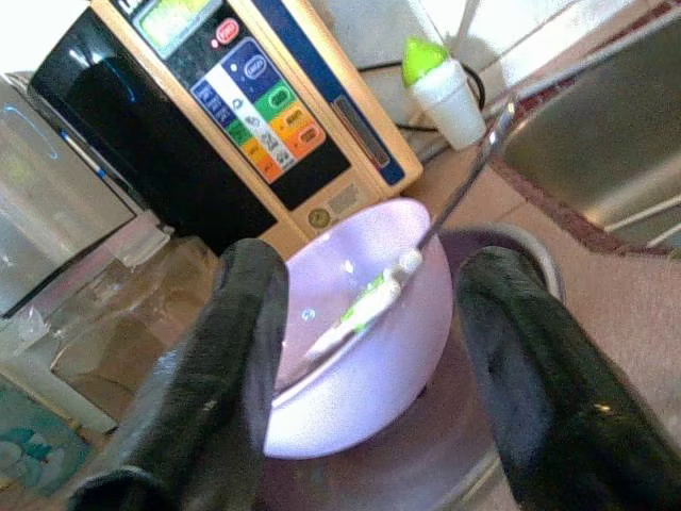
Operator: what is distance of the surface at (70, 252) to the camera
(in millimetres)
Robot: around 270 millimetres
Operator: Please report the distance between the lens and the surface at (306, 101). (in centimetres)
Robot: around 35.5 centimetres
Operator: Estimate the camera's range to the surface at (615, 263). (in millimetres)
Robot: around 190 millimetres
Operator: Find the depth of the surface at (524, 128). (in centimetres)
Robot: around 41.8 centimetres
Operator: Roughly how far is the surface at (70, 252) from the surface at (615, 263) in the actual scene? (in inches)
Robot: around 12.0 inches
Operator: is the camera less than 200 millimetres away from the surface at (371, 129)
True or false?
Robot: false
